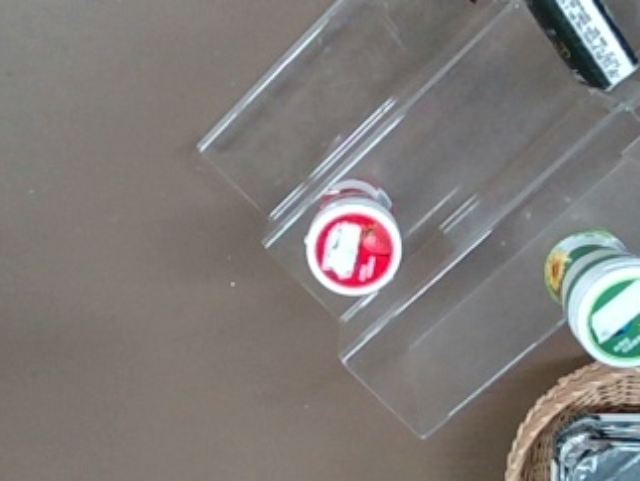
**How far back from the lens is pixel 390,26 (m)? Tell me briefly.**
Pixel 390,26 appears at a camera distance of 0.552 m.

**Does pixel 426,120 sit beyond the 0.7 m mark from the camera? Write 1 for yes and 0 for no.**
0

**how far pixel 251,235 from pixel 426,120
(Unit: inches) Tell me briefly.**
The estimated distance from pixel 426,120 to pixel 251,235 is 6.1 in.

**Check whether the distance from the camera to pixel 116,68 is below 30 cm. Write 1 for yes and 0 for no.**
0

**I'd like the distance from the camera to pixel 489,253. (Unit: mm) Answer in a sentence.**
From the viewpoint of this photo, pixel 489,253 is 519 mm away.

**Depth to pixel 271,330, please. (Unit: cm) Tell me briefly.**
Pixel 271,330 lies at roughly 61.8 cm from the camera.

